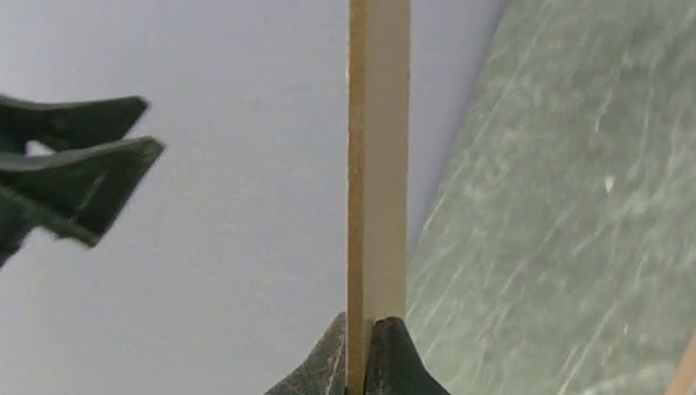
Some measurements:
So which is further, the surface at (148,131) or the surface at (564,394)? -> surface at (148,131)
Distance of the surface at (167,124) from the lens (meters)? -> 0.792
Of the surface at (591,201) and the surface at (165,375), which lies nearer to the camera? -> surface at (591,201)
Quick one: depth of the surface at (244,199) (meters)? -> 0.824
